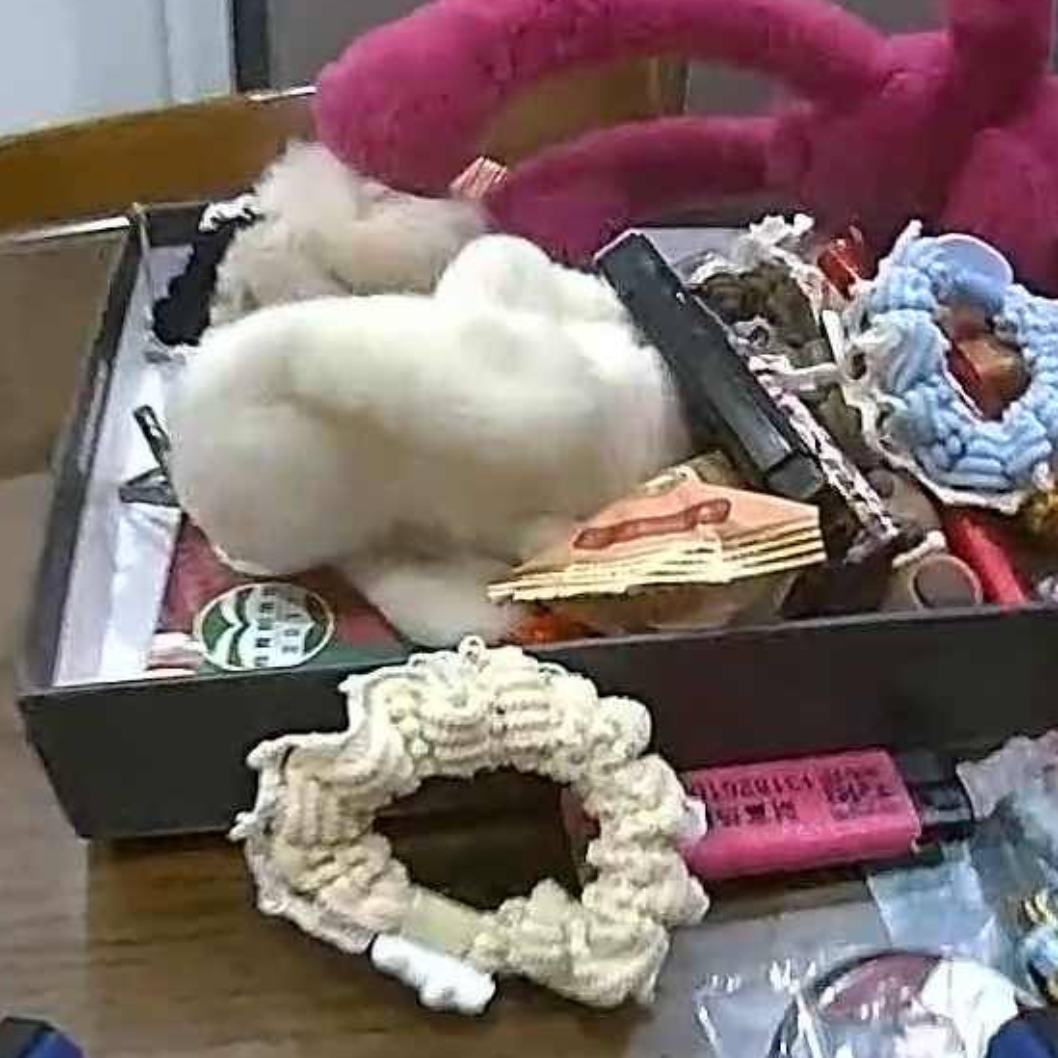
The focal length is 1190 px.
What vertical direction in the picture is the light blue scrunchie at pixel (937, 430) from the beige scrunchie at pixel (467, 710), up or down? Answer in JSON.
Answer:
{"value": "up"}
Is the beige scrunchie at pixel (467, 710) over 9 cm across? Answer in JSON.
Answer:
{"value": false}
which direction does the light blue scrunchie at pixel (937, 430) have to move sideways to be centered in the pic? Answer in JSON.
Answer:
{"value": "left"}
Looking at this image, is the beige scrunchie at pixel (467, 710) placed to the right or the left of the light blue scrunchie at pixel (937, 430)? Answer in JSON.
Answer:
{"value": "left"}
